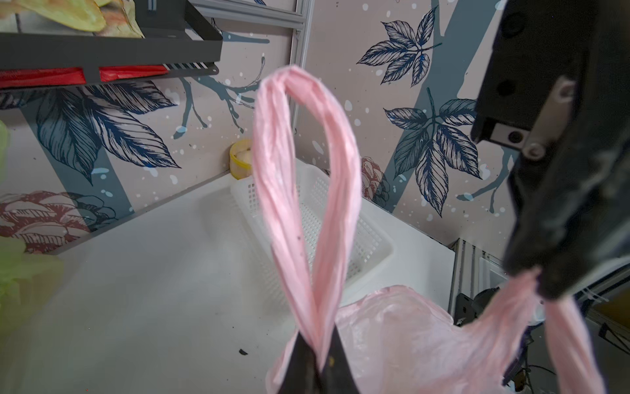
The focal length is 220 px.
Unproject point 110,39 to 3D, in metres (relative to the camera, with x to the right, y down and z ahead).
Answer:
(-0.248, -0.174, 0.269)

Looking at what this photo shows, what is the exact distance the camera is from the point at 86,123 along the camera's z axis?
43.1 cm

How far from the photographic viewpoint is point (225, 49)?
0.598 metres

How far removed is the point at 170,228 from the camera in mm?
527

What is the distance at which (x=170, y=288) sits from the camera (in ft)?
1.406

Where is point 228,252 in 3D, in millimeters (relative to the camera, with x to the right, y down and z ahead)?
(-196, 130, 512)

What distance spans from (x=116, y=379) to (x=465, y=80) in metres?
0.885

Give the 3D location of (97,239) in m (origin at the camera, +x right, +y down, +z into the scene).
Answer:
(-0.459, 0.093, 0.470)

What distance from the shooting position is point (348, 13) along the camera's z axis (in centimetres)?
64.2

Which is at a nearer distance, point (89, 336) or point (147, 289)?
point (89, 336)

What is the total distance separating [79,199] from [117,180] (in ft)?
0.238

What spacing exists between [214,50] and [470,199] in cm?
74.9

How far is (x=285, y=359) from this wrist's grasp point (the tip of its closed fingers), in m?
0.219

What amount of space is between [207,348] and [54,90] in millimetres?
488

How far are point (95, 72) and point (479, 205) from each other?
2.886 ft

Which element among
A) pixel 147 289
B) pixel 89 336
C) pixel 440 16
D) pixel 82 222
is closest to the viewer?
pixel 89 336

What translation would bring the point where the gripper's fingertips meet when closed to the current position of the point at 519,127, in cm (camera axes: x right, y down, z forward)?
(9.6, -7.9, 0.8)

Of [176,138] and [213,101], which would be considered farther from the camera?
[213,101]

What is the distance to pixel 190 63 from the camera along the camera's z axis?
39.7cm

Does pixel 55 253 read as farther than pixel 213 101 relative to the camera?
No

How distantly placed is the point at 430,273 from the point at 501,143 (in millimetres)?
573

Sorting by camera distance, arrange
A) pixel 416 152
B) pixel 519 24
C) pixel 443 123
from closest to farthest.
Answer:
pixel 519 24 → pixel 443 123 → pixel 416 152

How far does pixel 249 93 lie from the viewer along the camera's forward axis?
0.735 metres

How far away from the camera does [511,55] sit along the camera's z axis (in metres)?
0.088

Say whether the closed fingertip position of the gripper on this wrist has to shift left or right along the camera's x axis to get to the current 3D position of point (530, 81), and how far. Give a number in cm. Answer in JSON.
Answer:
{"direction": "right", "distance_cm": 8.7}

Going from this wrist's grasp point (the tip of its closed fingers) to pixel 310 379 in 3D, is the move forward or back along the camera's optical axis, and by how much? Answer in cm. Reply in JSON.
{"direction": "back", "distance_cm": 3.2}

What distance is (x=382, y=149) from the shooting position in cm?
75.4
